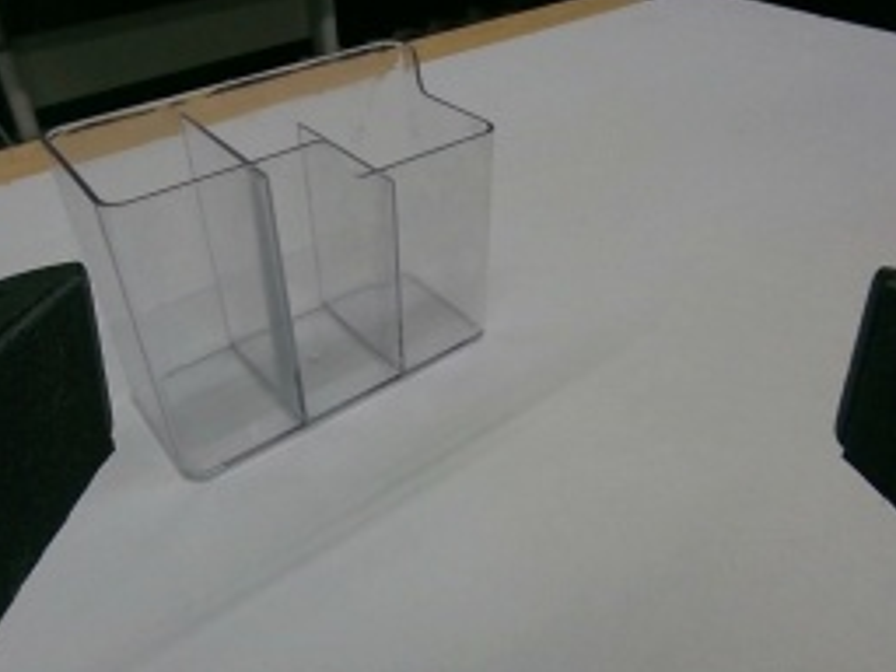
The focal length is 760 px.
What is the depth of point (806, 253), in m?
0.345
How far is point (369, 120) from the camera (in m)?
0.287
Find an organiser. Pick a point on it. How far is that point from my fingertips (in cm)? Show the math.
Where the fingertips would meet: at (484, 339), depth: about 11.2 cm
Organiser: at (274, 194), depth: about 20.8 cm
Ahead = object depth - fingertip depth = 20.8 - 11.2 = 9.6 cm
Right of the fingertips: about -4.9 cm
Down from the fingertips: about -3.8 cm
Straight-line distance = sqrt(ahead^2 + right^2 + down^2) = sqrt(9.6^2 + (-4.9)^2 + (-3.8)^2) = 11.4 cm
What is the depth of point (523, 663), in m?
0.196
